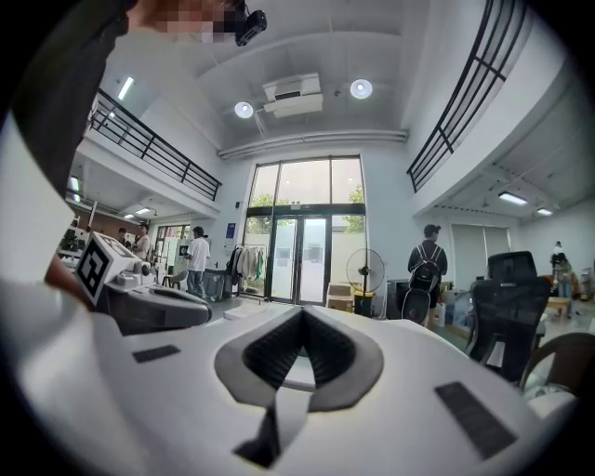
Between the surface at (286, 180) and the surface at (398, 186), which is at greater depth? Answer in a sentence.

The surface at (286, 180) is deeper.

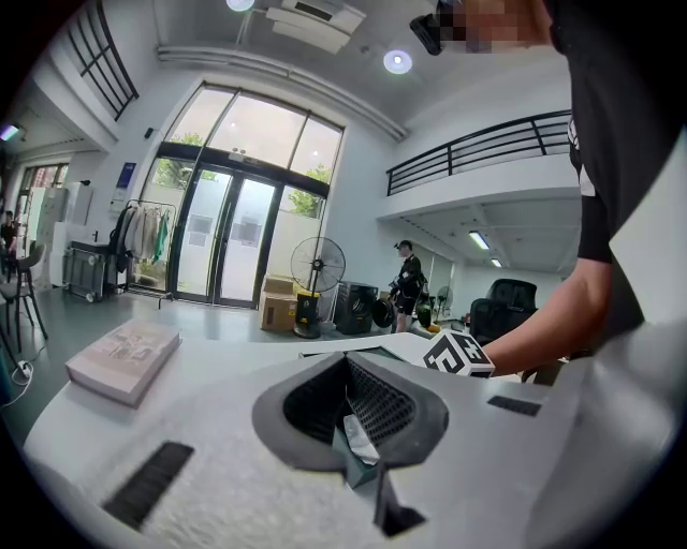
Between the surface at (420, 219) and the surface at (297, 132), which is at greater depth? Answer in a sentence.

The surface at (420, 219) is deeper.

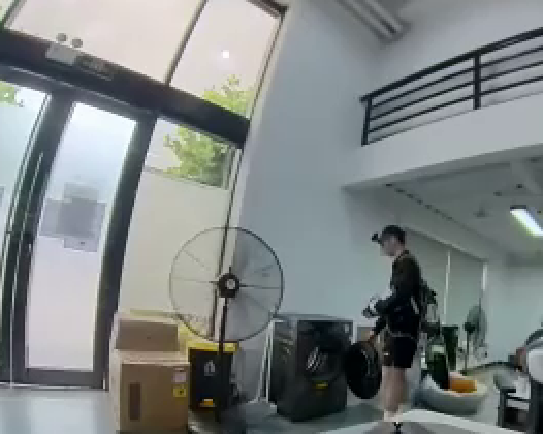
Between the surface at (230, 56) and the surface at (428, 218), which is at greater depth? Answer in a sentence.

The surface at (428, 218) is deeper.

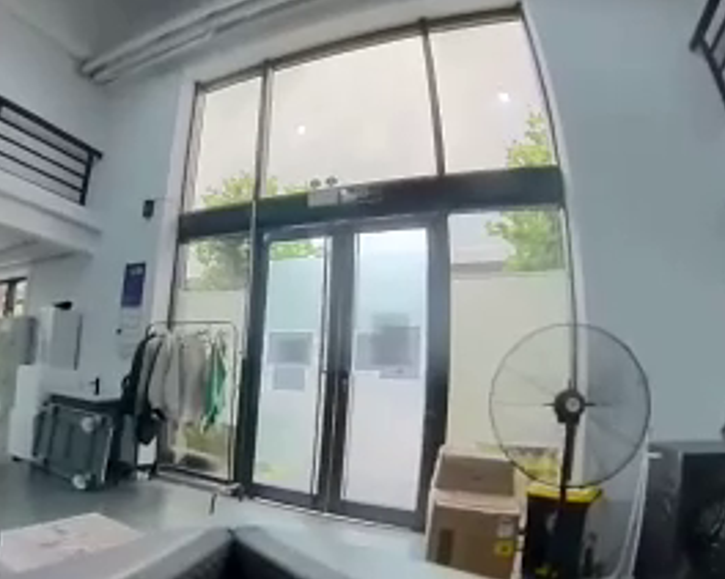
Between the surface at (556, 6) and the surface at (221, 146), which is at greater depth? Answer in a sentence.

The surface at (221, 146) is deeper.

